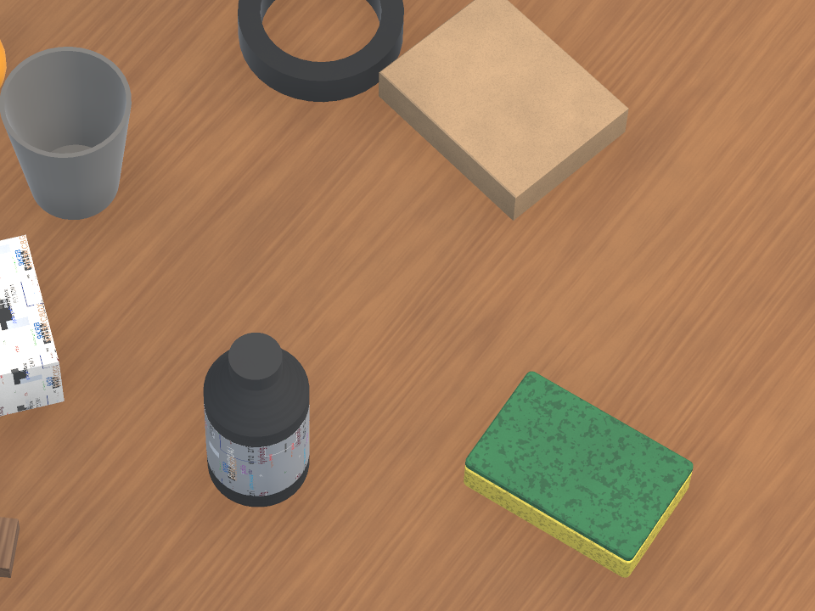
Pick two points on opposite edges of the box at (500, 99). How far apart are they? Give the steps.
True size ≈ 12.6 cm
Opposite edges: (430, 34), (576, 170)
Size in the image = √((576 − 430)² + (170 − 34)²) = 200 px
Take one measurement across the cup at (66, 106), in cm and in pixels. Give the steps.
True size ≈ 10.7 cm
Opposite edges: (44, 50), (107, 206)
Size in the image = √((107 − 44)² + (206 − 50)²) = 168 px
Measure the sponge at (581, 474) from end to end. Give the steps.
True size ≈ 11.6 cm
Opposite edges: (491, 422), (664, 523)
Size in the image = √((664 − 491)² + (523 − 422)²) = 200 px
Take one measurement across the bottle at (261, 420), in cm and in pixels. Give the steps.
True size ≈ 5.9 cm
Opposite edges: (205, 420), (309, 420)
Size in the image = 309 − 205 = 104 px
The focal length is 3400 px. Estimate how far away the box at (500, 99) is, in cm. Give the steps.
Distance = focal length × true size ÷ size in the image = 3400 × 12.6 ÷ 200 = 214.2 cm
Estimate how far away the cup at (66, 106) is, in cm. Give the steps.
Distance = focal length × true size ÷ size in the image = 3400 × 10.7 ÷ 168 = 216.5 cm
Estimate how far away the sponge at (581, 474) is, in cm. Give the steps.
Distance = focal length × true size ÷ size in the image = 3400 × 11.6 ÷ 200 = 197.2 cm
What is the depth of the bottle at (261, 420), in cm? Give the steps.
Distance = focal length × true size ÷ size in the image = 3400 × 5.9 ÷ 104 = 192.9 cm
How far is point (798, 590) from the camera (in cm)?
196.9
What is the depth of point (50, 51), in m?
2.029
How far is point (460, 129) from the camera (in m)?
2.084
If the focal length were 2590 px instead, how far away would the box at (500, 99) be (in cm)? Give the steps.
Distance = focal length × true size ÷ size in the image = 2590 × 12.6 ÷ 200 = 163.2 cm
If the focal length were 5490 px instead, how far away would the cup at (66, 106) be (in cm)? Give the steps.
Distance = focal length × true size ÷ size in the image = 5490 × 10.7 ÷ 168 = 349.7 cm
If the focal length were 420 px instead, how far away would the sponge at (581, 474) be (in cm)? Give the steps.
Distance = focal length × true size ÷ size in the image = 420 × 11.6 ÷ 200 = 24.4 cm
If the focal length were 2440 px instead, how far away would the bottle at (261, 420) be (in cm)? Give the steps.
Distance = focal length × true size ÷ size in the image = 2440 × 5.9 ÷ 104 = 138.4 cm
